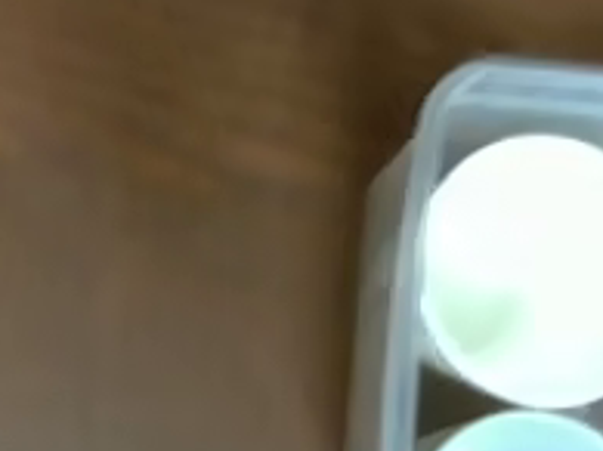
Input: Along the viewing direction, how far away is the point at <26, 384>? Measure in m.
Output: Roughly 0.345 metres.
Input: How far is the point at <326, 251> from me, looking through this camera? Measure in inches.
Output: Roughly 14.9 inches.
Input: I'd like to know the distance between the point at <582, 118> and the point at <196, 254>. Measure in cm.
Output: Roughly 13.7 centimetres.
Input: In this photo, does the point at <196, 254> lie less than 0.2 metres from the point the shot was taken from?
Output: No.
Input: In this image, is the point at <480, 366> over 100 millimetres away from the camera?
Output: Yes.
